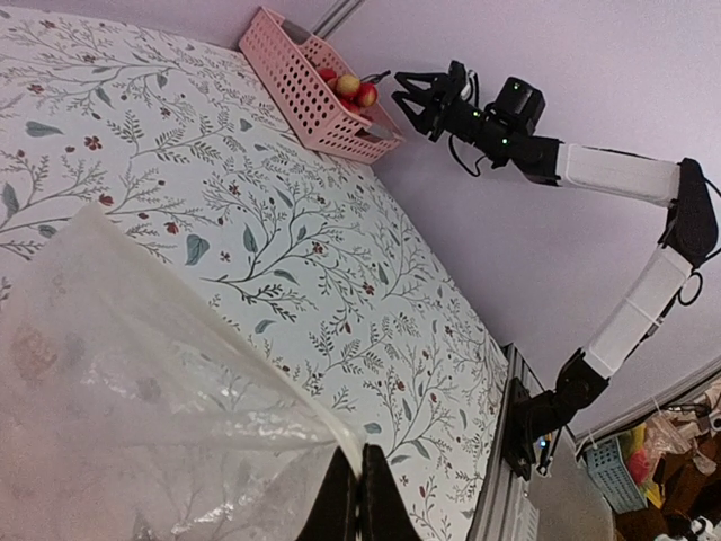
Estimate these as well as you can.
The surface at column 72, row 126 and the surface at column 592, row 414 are 94.4 cm apart.
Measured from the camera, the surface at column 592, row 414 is 66.6 cm away.
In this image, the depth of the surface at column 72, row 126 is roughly 23.6 cm.
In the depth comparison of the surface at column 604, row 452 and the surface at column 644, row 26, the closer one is the surface at column 644, row 26.
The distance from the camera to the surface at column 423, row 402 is 37.8 cm.
